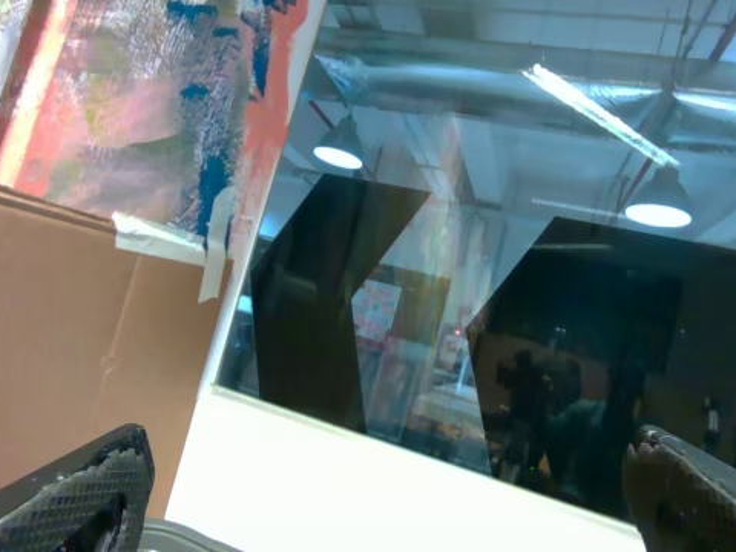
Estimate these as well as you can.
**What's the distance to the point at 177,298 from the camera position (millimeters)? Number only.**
764

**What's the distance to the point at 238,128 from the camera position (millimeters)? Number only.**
811

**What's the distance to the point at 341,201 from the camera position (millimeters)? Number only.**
865

